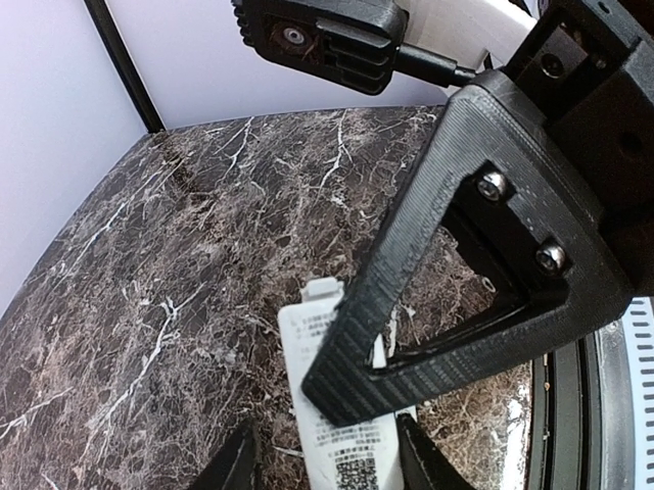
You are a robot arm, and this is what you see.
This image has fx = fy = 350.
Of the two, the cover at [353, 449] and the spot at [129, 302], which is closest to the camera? The cover at [353, 449].
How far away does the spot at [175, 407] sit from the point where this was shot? Around 26.3 cm.
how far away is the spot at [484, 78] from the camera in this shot Around 6.7 cm.
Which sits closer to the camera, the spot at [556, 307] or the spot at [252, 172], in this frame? The spot at [556, 307].
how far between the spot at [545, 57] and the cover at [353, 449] Around 10.2 cm.
